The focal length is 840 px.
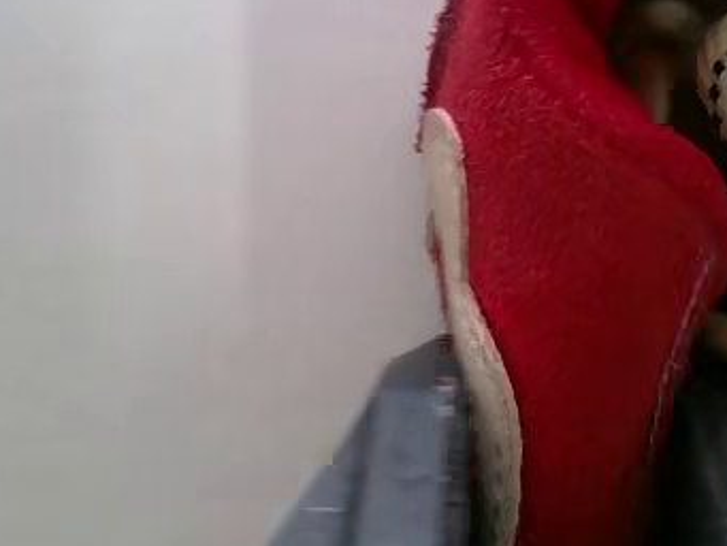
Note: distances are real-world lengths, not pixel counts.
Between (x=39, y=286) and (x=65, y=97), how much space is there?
0.085ft

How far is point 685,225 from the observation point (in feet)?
0.213

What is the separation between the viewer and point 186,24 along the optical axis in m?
0.118

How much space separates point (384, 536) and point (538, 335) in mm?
21

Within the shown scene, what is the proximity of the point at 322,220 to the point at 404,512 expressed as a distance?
54 mm

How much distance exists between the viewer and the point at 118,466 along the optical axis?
10.1 centimetres

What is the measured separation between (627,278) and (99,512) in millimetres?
67

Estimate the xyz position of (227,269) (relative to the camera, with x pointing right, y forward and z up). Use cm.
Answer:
(-1.7, 10.8, 0.0)

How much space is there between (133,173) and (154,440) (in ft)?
0.113

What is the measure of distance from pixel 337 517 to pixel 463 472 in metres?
0.010

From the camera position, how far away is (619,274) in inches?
2.62

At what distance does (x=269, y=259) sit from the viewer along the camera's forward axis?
0.108m

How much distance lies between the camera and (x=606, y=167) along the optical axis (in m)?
0.067

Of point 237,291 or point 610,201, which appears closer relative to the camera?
point 610,201

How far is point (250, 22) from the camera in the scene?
0.117m

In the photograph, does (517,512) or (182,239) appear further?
(182,239)

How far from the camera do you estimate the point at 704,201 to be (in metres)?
0.065

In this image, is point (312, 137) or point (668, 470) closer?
point (668, 470)

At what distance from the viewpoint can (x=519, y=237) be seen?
2.81 inches

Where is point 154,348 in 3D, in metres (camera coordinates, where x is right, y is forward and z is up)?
(-0.025, 0.105, -0.009)

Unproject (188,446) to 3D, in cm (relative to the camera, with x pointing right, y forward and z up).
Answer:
(-2.0, 10.1, -2.0)
